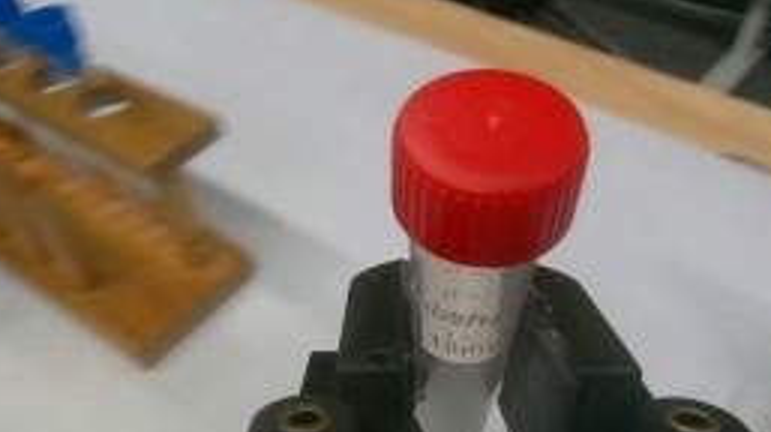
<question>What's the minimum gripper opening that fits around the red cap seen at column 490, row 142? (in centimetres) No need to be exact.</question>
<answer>2</answer>
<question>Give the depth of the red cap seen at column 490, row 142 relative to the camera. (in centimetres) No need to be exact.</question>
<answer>7</answer>
